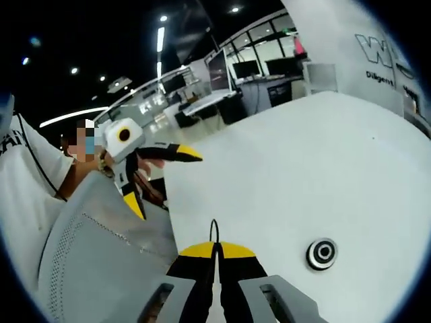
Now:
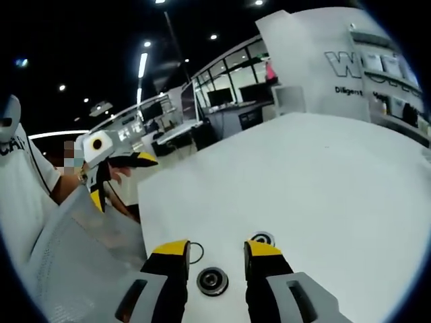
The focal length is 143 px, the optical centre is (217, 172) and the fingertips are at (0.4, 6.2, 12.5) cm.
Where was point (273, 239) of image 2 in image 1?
[336, 248]
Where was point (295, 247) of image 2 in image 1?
[350, 252]
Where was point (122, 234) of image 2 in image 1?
[147, 220]
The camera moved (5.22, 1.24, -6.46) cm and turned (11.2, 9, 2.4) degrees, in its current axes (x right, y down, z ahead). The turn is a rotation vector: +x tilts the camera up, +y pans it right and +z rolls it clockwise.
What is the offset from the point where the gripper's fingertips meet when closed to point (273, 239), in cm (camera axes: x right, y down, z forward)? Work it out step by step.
Match in image 1: (336, 248)
Lens distortion: too large to triangulate
Depth by eye ≈ 17.6 cm
Right of the camera ≈ 8.0 cm
Down from the camera ≈ 9.5 cm
From the fingertips = (right, down, depth) − fingertips = (8.0, 9.5, 17.6) − (0.4, 6.2, 12.5) = (7.6, 3.3, 5.1) cm
Between the fingers? no
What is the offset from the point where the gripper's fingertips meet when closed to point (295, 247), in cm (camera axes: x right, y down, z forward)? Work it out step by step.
Match in image 1: (350, 252)
Lens distortion: too large to triangulate
Depth by eye ≈ 16.7 cm
Right of the camera ≈ 11.6 cm
Down from the camera ≈ 11.1 cm
From the fingertips = (right, down, depth) − fingertips = (11.6, 11.1, 16.7) − (0.4, 6.2, 12.5) = (11.2, 4.9, 4.2) cm
Between the fingers? no
